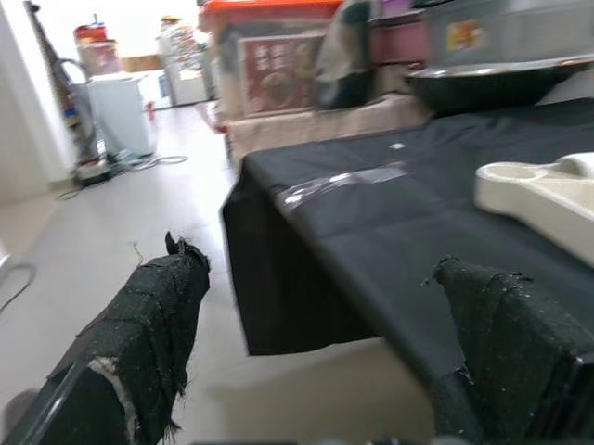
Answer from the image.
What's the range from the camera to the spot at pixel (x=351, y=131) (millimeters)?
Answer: 1039 mm
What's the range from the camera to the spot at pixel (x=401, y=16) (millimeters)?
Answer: 988 mm
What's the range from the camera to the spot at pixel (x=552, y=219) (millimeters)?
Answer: 318 mm
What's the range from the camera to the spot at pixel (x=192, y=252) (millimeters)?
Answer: 99 mm
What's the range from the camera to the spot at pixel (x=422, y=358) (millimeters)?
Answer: 213 mm
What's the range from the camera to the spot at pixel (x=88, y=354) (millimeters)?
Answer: 60 mm
